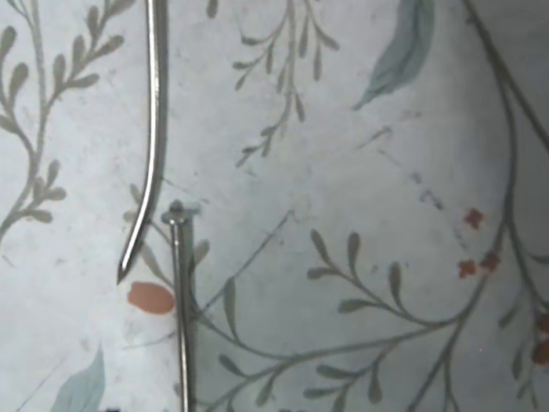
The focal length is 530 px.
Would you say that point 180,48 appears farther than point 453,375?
No

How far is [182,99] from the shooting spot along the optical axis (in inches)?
4.35

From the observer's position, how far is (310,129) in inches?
4.47

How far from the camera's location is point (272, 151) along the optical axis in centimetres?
11.4

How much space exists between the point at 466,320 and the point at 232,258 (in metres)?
0.053

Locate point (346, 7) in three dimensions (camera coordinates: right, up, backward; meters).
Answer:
(0.014, 0.039, -0.108)

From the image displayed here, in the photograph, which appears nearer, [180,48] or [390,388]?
[180,48]

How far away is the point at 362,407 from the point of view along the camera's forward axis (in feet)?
0.429

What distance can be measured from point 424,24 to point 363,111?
0.80 inches

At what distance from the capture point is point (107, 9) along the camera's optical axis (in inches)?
4.12

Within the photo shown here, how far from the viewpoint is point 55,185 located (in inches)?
4.47

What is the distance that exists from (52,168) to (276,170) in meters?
0.050

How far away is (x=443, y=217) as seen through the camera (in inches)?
4.72

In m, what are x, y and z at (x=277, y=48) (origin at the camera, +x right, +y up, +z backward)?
(0.000, 0.031, -0.109)

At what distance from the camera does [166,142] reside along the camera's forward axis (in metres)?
0.113
